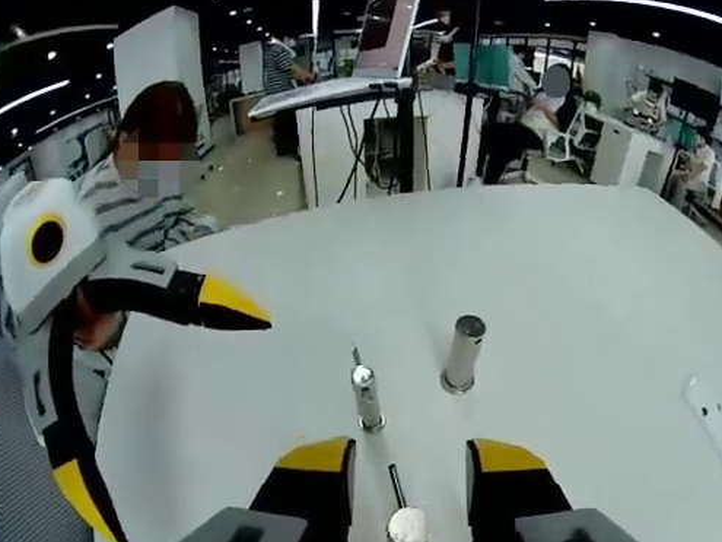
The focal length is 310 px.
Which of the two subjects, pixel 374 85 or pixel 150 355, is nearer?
pixel 150 355

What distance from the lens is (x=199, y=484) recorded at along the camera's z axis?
163 millimetres

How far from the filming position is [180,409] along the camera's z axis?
21.4 cm

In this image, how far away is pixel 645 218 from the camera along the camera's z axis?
432 mm

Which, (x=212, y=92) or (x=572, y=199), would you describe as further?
(x=212, y=92)

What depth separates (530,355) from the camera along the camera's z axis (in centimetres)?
22.9

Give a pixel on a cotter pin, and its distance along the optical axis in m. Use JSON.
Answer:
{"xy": [396, 488], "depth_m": 0.159}

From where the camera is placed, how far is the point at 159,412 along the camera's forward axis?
211 millimetres

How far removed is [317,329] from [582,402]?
24.1 cm

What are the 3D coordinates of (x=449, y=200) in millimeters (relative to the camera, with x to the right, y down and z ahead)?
(136, -112, 460)

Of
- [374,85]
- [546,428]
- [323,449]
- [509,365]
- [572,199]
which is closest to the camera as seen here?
[323,449]

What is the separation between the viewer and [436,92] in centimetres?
160.5

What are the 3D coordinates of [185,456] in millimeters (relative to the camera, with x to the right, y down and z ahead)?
(-143, 138, 180)

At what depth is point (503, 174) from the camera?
1.992m

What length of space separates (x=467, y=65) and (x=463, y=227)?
1411mm

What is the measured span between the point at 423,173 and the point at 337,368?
6.090 ft

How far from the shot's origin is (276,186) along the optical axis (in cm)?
249.7

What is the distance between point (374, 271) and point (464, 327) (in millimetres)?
165
